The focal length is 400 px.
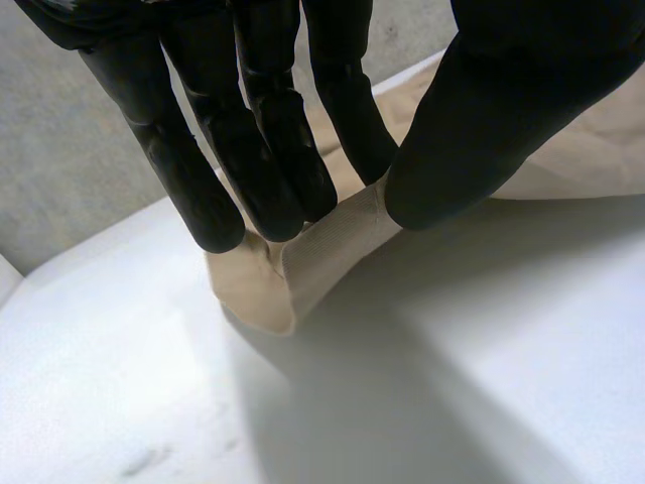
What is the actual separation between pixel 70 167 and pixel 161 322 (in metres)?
0.459

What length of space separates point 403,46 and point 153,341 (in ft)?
2.295

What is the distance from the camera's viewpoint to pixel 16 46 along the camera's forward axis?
565 mm

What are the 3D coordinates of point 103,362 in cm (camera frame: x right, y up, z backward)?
(-17.5, -9.3, -31.2)

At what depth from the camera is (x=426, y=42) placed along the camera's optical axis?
0.767 meters

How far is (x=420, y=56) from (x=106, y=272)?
67.6 cm

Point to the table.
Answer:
[454, 353]

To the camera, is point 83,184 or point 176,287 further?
point 83,184

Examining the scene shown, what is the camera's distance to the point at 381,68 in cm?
75.5

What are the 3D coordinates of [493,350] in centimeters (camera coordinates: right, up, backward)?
(8.7, -5.4, -20.1)

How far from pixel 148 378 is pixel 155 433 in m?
0.050

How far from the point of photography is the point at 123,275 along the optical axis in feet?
1.493

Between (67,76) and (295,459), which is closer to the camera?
(295,459)

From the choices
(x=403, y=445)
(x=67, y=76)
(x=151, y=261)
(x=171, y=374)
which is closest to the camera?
(x=403, y=445)

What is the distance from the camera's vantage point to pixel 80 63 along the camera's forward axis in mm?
596

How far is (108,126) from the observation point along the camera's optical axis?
0.638 meters

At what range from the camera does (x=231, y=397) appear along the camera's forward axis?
0.761 feet

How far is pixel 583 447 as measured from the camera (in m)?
0.154

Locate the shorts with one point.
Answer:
[323, 253]
